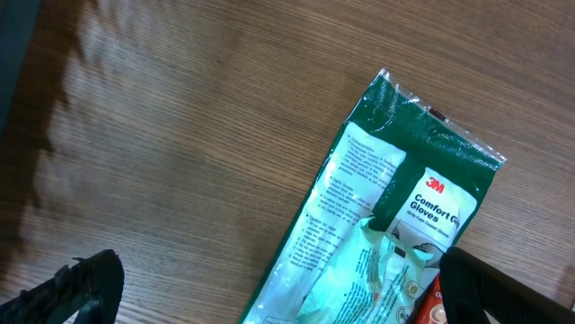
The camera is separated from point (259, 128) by 22.7 centimetres.
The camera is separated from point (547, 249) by 26.6 centimetres.
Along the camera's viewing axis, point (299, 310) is 21.6 centimetres out.
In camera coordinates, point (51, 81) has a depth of 20.7 centimetres.
